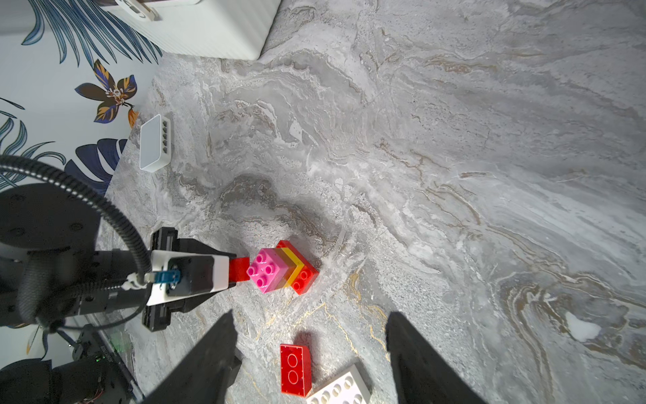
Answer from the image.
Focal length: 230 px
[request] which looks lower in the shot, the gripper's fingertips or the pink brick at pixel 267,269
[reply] the gripper's fingertips
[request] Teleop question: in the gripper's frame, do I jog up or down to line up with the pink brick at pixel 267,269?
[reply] down
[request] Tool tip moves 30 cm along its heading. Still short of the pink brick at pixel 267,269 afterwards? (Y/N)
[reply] N
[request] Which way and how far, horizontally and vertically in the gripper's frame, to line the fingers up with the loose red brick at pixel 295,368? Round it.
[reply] 1 in to the left; 8 in down
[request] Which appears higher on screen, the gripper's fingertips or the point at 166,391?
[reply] the gripper's fingertips
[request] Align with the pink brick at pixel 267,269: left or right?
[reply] left
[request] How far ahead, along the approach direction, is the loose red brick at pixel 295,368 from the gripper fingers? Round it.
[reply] 4 in
